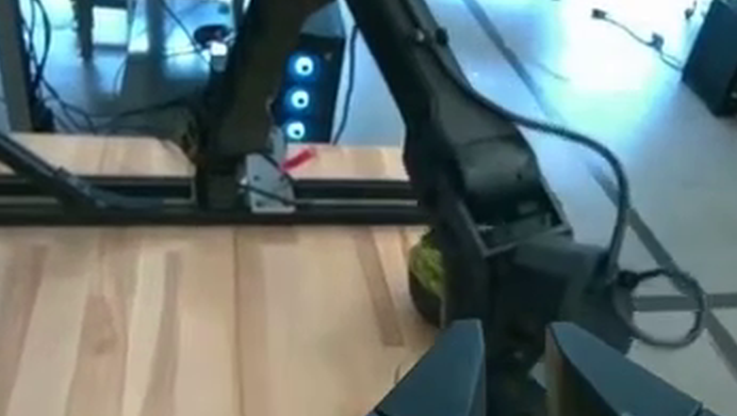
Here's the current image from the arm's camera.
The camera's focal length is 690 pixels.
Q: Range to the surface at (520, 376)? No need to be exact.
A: 43 centimeters
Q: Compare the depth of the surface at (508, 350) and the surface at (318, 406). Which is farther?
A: the surface at (318, 406)
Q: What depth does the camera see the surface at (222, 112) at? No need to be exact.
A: 74 centimeters
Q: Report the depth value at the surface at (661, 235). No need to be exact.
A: 249 centimeters
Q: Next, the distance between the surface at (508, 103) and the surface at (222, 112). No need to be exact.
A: 264 centimeters
